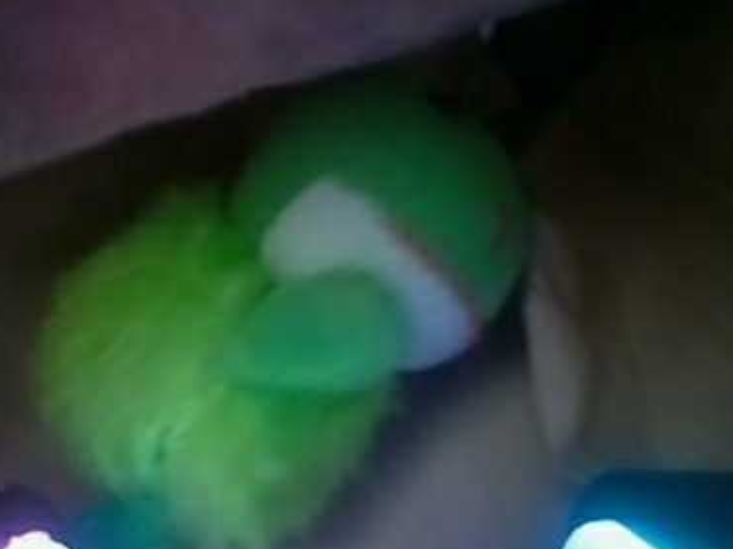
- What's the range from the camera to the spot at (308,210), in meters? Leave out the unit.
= 0.065
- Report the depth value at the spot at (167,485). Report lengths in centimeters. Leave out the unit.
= 6.2
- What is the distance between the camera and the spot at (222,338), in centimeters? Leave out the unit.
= 6.3
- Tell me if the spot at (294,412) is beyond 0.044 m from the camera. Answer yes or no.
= Yes
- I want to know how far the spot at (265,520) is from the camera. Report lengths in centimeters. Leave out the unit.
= 6.3
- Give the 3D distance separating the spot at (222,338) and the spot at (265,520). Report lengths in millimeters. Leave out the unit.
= 19
